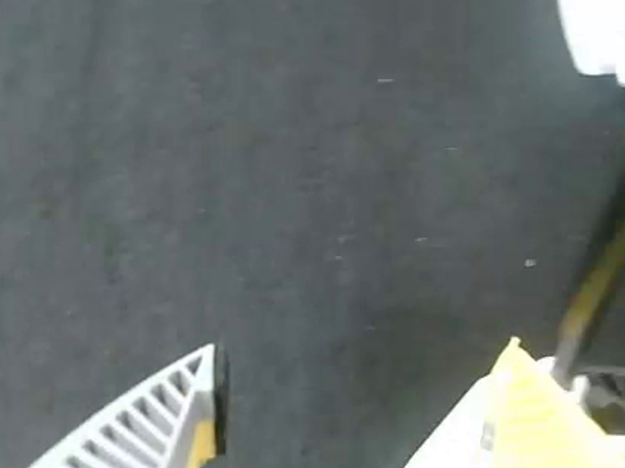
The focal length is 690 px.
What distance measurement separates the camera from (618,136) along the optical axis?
214 millimetres

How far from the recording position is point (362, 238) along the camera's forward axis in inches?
8.00

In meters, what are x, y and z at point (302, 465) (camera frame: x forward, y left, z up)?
(0.186, 0.003, -0.063)

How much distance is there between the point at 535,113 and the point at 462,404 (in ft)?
0.294

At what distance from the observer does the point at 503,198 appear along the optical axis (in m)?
0.208

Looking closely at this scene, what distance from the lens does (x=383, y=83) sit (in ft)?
0.710

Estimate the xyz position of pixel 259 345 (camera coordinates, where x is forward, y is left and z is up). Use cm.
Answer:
(19.4, 1.5, -3.1)

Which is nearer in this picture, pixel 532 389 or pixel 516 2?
pixel 532 389

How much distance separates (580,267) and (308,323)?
3.08 inches

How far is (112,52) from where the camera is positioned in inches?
8.54

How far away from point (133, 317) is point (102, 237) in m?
0.026

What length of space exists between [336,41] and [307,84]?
0.055 feet

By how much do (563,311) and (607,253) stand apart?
0.070 ft

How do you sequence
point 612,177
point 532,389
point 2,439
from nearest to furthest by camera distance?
point 532,389 → point 2,439 → point 612,177

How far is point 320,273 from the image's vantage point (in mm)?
200

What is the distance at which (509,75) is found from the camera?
8.59 inches

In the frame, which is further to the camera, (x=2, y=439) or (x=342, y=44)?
(x=342, y=44)

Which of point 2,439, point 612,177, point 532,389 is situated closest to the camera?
point 532,389

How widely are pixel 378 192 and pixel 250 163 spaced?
0.039 m

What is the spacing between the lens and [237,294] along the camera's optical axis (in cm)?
19.8

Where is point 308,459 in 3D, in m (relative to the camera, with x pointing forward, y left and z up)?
(0.186, 0.001, -0.061)

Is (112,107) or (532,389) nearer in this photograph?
(532,389)

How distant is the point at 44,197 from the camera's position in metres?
0.204
